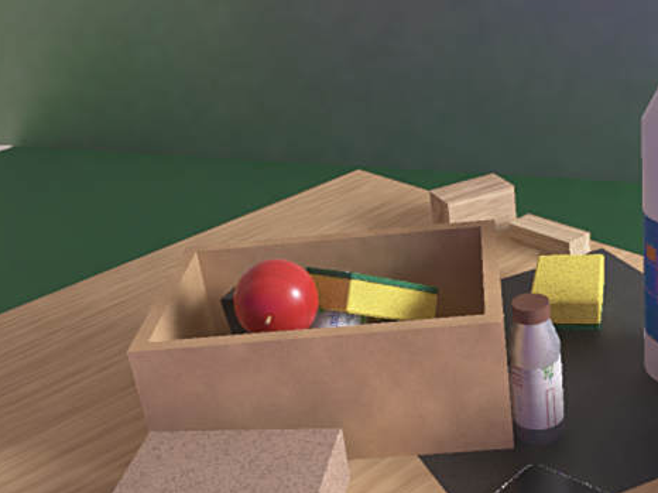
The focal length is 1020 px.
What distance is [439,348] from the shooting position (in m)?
0.796

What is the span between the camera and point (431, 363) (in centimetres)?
80.2

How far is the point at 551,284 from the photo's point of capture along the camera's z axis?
1009mm

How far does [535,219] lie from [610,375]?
31.5 cm

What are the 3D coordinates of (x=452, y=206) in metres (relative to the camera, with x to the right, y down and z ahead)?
(0.144, -0.046, 1.187)

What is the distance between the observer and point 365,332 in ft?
2.617

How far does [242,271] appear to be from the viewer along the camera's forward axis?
99.8 cm

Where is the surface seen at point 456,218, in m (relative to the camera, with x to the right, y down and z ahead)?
(0.150, -0.033, 1.195)

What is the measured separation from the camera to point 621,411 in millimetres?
849

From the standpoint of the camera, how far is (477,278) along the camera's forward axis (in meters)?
0.973

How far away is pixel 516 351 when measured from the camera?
2.623 feet

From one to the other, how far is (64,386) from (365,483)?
0.371 metres

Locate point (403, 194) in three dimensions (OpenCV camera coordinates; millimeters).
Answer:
(100, -70, 1380)

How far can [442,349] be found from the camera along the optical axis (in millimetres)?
796

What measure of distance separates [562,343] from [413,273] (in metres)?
0.159
